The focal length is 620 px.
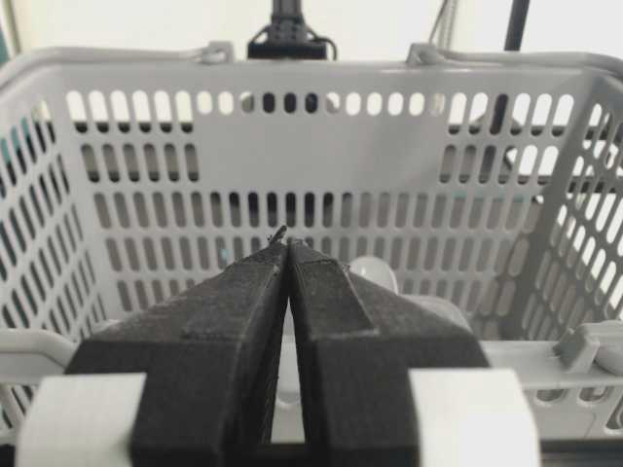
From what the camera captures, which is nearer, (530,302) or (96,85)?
(96,85)

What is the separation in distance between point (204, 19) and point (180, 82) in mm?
746

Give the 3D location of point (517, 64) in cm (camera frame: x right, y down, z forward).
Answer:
(15.3, -11.6, 43.6)

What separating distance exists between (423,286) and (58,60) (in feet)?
1.187

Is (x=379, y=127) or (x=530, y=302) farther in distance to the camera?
(x=530, y=302)

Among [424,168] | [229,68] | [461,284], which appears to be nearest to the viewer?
[229,68]

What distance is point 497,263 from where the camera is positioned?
575 millimetres

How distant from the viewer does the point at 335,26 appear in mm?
1131

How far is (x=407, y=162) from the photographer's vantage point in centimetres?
48.7

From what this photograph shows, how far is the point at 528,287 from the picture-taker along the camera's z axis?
55.3cm

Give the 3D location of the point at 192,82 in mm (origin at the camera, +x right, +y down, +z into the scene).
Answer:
(-74, -102, 427)

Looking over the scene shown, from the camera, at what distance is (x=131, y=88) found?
43.1cm

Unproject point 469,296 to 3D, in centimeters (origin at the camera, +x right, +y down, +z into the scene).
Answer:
(16.0, 6.3, 58.4)

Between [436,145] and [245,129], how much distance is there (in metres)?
0.148

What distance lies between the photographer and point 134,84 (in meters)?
0.430

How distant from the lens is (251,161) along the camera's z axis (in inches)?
18.64

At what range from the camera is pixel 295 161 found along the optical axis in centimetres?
47.7

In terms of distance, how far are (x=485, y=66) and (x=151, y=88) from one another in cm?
23.4

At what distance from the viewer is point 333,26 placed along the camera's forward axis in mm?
1131

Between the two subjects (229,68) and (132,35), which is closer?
(229,68)

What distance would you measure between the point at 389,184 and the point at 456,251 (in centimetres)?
10.6

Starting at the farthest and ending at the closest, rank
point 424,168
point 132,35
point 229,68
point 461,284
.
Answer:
1. point 132,35
2. point 461,284
3. point 424,168
4. point 229,68

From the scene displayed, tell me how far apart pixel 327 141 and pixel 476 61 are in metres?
0.120
